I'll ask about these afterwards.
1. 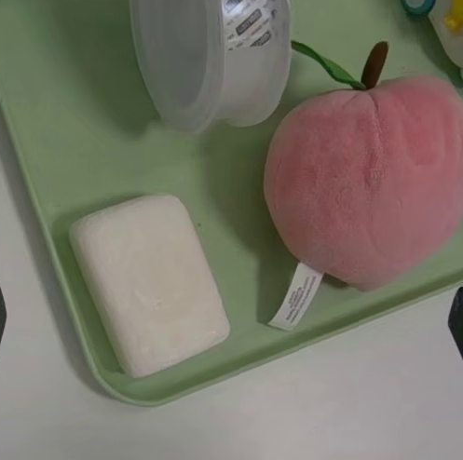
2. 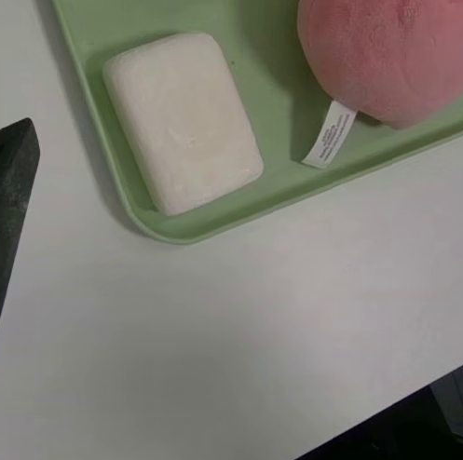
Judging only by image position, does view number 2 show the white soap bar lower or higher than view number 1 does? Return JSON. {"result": "higher"}
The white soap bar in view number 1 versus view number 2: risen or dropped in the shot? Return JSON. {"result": "dropped"}
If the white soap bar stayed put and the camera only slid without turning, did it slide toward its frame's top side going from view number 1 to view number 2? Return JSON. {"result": "no"}
